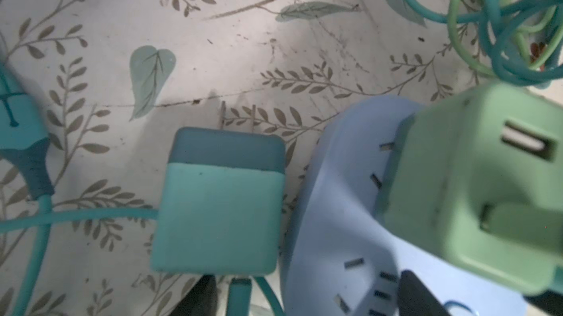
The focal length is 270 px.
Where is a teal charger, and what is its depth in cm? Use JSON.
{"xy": [219, 216], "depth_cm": 9.0}
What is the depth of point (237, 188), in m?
0.092
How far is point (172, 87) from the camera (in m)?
0.120
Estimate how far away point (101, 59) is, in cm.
11.7
